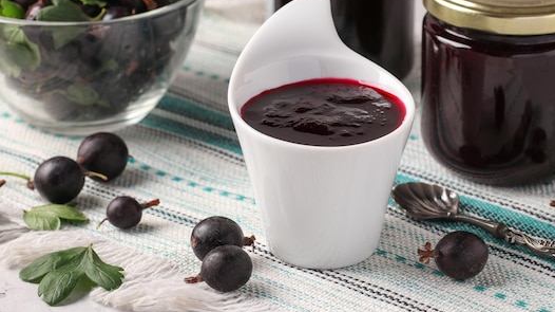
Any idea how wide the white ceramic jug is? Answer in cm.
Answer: 5.8 centimetres.
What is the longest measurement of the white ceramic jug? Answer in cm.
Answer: 9.3 centimetres.
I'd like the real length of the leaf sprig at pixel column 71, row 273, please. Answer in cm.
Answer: 3.5 centimetres.
